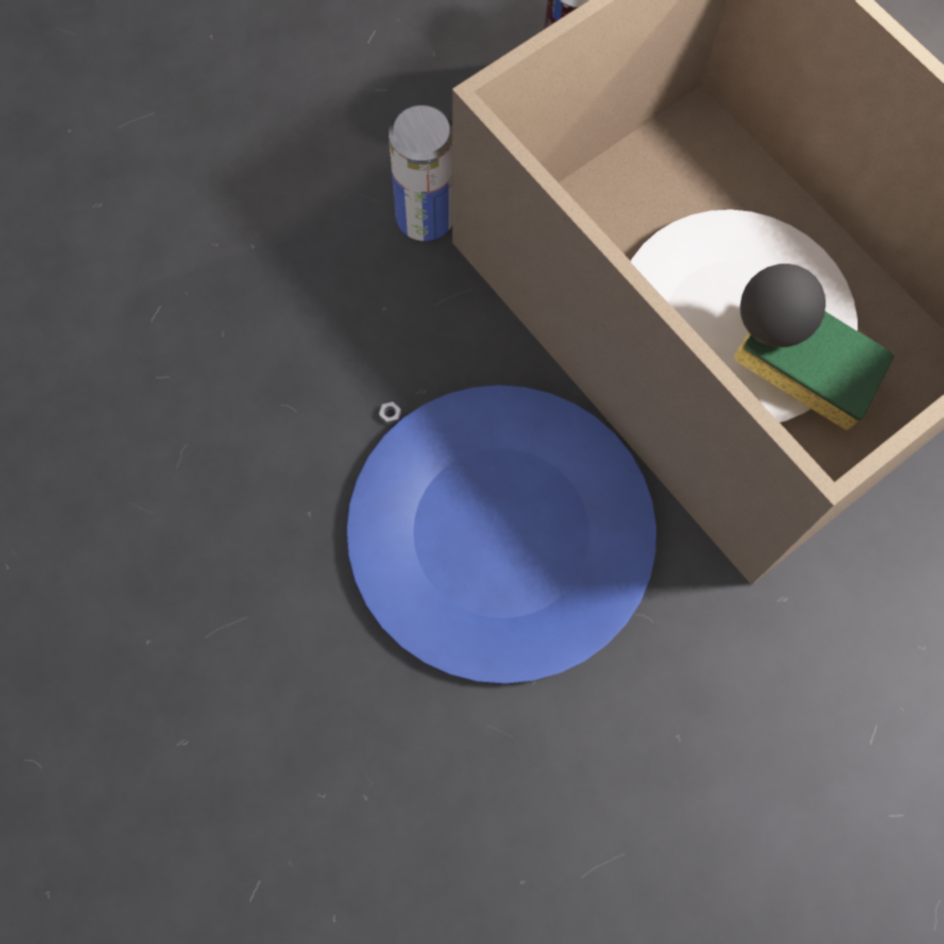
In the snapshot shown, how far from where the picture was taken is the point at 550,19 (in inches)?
40.22

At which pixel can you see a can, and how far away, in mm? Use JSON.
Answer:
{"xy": [422, 171], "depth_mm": 951}

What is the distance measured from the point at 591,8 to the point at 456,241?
0.244 metres

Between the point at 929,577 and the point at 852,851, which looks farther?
the point at 929,577

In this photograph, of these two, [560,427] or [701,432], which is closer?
[701,432]

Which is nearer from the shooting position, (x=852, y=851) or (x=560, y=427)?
(x=852, y=851)

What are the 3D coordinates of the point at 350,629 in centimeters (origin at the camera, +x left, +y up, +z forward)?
(9.8, -12.6, 94.5)

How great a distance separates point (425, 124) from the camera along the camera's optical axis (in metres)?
0.943

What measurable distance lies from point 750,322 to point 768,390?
9.8 cm

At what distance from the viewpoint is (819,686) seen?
936 millimetres

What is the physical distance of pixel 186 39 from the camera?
3.700ft

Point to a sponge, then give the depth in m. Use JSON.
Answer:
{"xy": [823, 369], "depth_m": 0.964}

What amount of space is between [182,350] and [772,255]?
1.731ft

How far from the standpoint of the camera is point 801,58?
973 millimetres

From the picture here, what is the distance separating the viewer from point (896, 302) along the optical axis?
41.11 inches

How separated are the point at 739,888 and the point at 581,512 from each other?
315 millimetres

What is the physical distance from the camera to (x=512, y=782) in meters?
0.909

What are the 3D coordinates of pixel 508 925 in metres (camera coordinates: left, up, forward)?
(-0.027, -0.338, 0.875)

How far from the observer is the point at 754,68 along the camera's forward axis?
3.386 feet
